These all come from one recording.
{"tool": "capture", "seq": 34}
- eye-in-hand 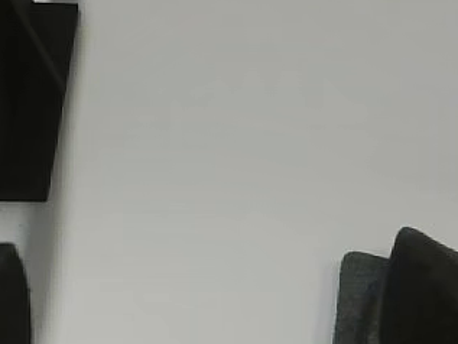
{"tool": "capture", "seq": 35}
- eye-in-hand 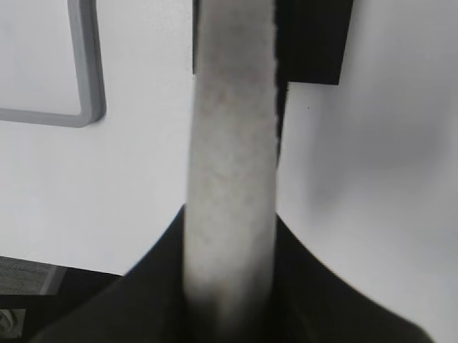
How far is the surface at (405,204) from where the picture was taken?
It's about 21 cm away.
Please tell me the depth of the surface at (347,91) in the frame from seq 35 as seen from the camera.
About 19 cm.
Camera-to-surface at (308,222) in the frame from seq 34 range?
Approximately 39 cm.
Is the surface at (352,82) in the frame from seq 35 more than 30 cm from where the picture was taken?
No
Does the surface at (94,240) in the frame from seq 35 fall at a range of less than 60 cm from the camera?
Yes
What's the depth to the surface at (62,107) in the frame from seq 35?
About 21 cm.
